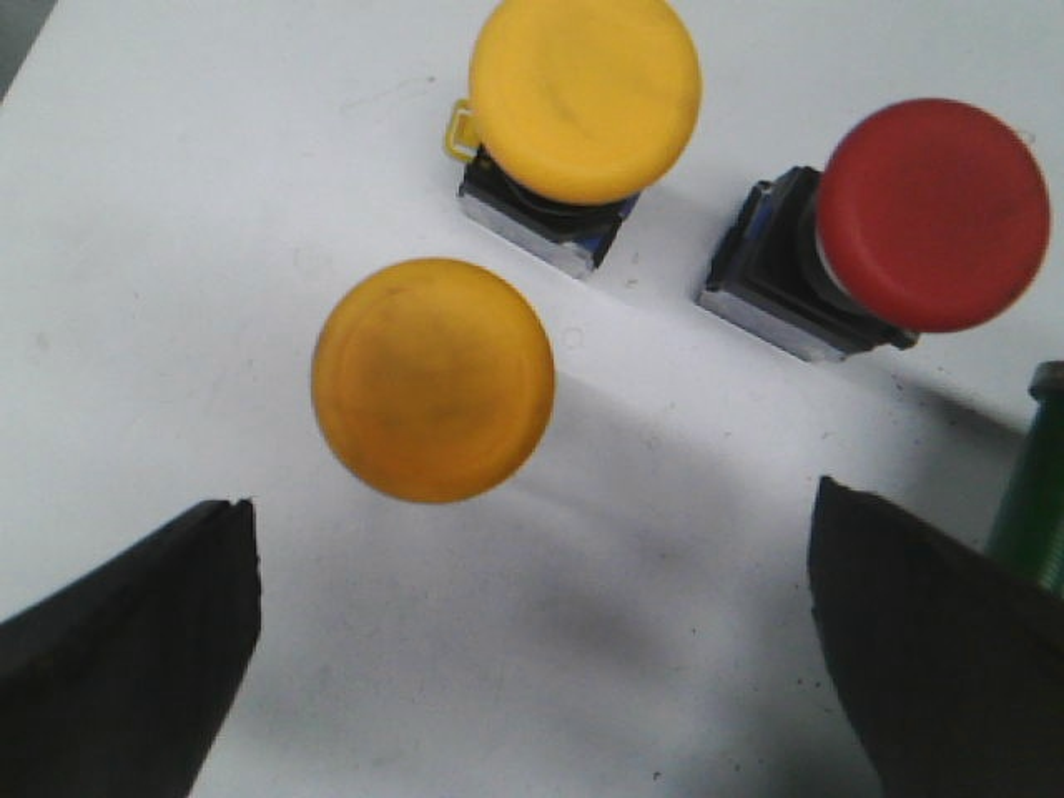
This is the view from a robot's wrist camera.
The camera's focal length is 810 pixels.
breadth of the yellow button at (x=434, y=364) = 38mm
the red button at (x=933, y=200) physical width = 38mm
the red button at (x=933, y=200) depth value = 133mm
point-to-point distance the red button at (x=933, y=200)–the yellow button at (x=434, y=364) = 85mm
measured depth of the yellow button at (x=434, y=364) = 128mm
